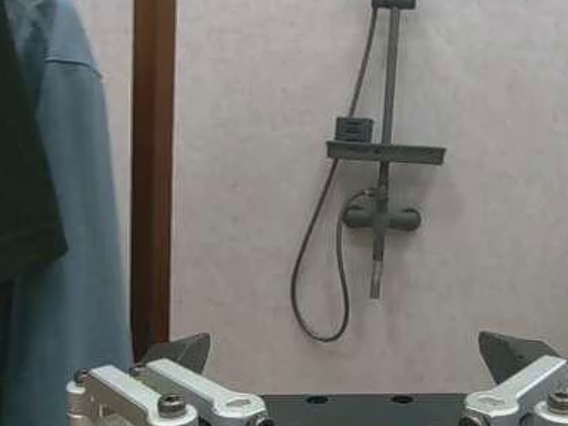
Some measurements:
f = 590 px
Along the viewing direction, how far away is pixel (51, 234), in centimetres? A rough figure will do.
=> 33
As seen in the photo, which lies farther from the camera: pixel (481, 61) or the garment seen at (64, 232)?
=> pixel (481, 61)
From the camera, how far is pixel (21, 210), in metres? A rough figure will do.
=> 0.31
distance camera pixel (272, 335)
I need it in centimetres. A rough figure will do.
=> 154
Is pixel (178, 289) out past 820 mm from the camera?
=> Yes
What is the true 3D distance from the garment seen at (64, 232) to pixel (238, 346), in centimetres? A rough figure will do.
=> 126
